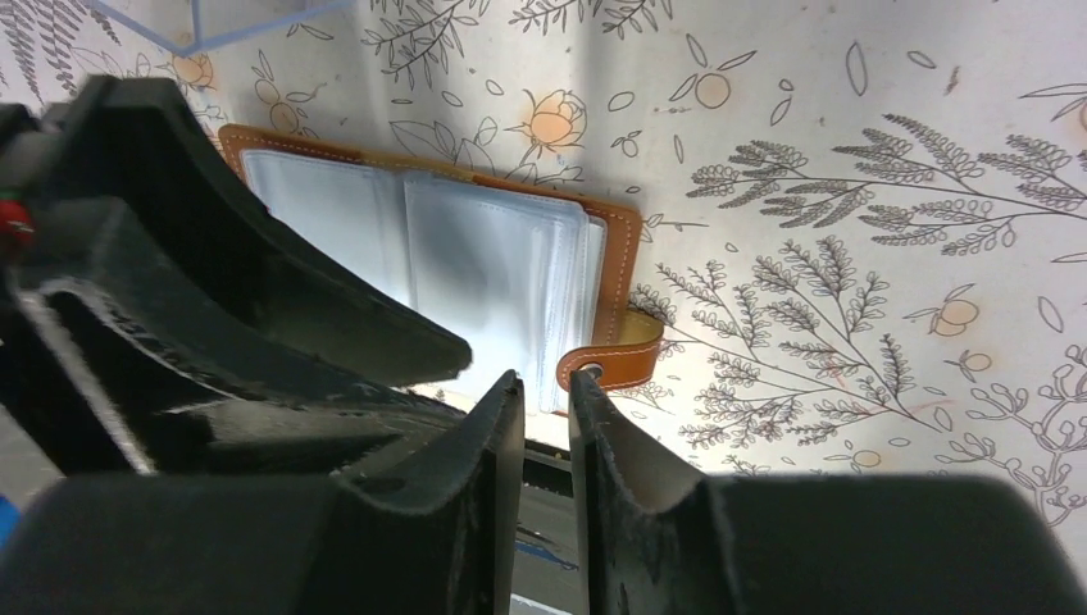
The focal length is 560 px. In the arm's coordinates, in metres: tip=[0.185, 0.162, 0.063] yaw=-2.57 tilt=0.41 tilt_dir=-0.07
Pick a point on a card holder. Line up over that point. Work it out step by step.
Card holder: at (621, 351)
Spot straight below the gripper: (599, 279)
Gap right in the picture ≈ 0.012 m
Gap up in the picture ≈ -0.018 m
Picture right, in the arm's axes = (cos(yaw), sin(yaw)) = (cos(-2.57), sin(-2.57)) = (-0.841, -0.541)
Picture up, in the arm's axes = (-sin(yaw), cos(yaw)) = (0.541, -0.841)
Move = gap right × picture right + gap up × picture up = 0.012 × (-0.841, -0.541) + (-0.018) × (0.541, -0.841) = (-0.020, 0.009) m
New position = tip + move = (0.185, 0.162) + (-0.020, 0.009) = (0.165, 0.171) m
Distance to move = √((-0.020)² + 0.009²) = 0.022 m
Lined up before the move (within 0.02 m)? 0.022 ≥ 0.02, so no
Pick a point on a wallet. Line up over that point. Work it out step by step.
Wallet: at (500, 255)
Spot straight below the gripper: (599, 279)
Gap right in the picture ≈ -0.036 m
Gap up in the picture ≈ 0.003 m
Picture right, in the arm's axes = (cos(yaw), sin(yaw)) = (cos(-2.57), sin(-2.57)) = (-0.841, -0.541)
Picture up, in the arm's axes = (-sin(yaw), cos(yaw)) = (0.541, -0.841)
Move = gap right × picture right + gap up × picture up = -0.036 × (-0.841, -0.541) + 0.003 × (0.541, -0.841) = (0.032, 0.017) m
New position = tip + move = (0.185, 0.162) + (0.032, 0.017) = (0.217, 0.179) m
Distance to move = √(0.032² + 0.017²) = 0.036 m
Lined up before the move (within 0.02 m)? 0.036 ≥ 0.02, so no
